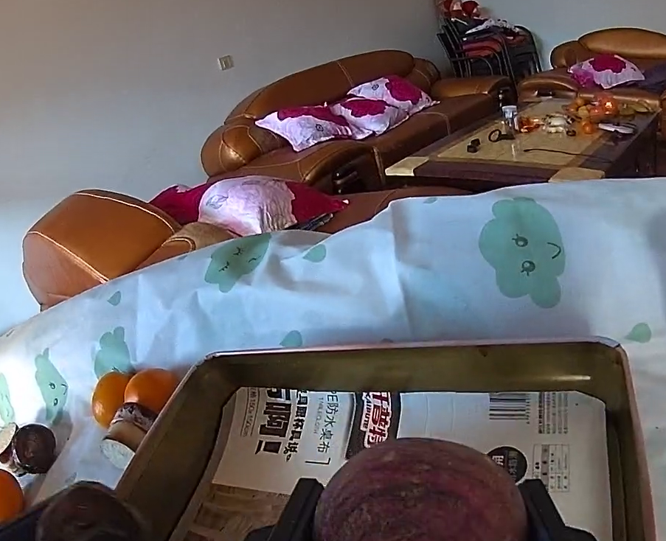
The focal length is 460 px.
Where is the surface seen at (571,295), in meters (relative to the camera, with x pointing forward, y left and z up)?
(0.207, -0.119, -0.009)

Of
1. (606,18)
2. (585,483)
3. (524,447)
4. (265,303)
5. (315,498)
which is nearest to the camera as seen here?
(315,498)

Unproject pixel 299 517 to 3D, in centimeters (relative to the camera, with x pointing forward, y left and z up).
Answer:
(8.9, 0.9, -5.3)

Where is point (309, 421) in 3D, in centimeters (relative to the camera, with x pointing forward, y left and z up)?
(21.8, 1.3, -7.5)

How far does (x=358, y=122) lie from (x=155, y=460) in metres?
2.540

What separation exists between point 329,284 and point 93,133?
2.492 meters

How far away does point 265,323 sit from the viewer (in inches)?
10.44

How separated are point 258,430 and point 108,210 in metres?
1.249

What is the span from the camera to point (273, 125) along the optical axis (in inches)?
97.22

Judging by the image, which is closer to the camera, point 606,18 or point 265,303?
point 265,303

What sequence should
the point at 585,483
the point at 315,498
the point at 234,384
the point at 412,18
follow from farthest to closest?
the point at 412,18
the point at 234,384
the point at 585,483
the point at 315,498

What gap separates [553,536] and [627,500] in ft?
0.269

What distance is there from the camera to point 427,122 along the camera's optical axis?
2.605 m

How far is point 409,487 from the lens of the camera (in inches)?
3.33

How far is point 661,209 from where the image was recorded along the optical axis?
0.203m

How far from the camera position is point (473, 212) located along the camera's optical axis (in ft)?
0.803

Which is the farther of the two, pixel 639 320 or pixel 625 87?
pixel 625 87

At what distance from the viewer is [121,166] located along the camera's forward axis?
2.341 metres

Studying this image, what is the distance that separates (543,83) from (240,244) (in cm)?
337.1

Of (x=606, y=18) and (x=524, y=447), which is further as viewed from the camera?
(x=606, y=18)

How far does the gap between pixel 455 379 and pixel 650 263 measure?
0.401ft

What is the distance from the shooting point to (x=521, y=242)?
22.3 centimetres

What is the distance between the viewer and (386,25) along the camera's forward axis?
3558 mm
